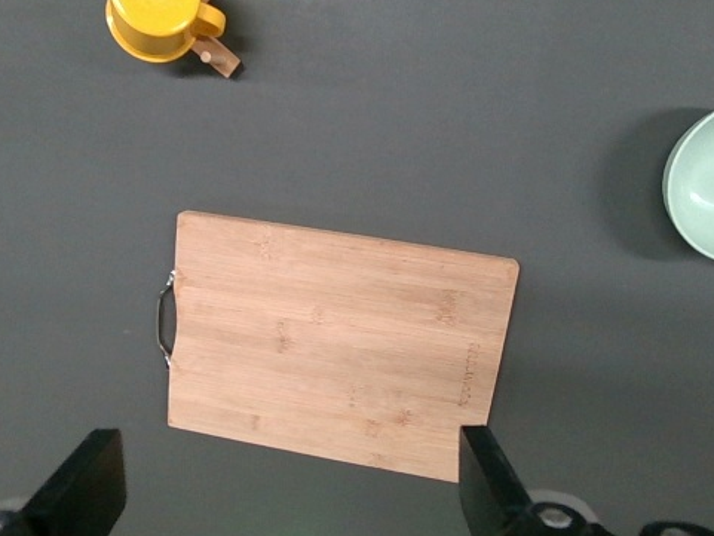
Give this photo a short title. Tabletop seen from a robot gripper
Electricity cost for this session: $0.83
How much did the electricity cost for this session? The electricity cost $0.83 for this session.
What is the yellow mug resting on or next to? A small wooden piece
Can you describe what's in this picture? A wooden cutting board with a metal handle lies on a grey surface, with a yellow mug and a pale green bowl partly in view and black gripper fingers at the bottom edge.
depth of the board at x=334, y=346
No need to be exact. 0.58 metres.
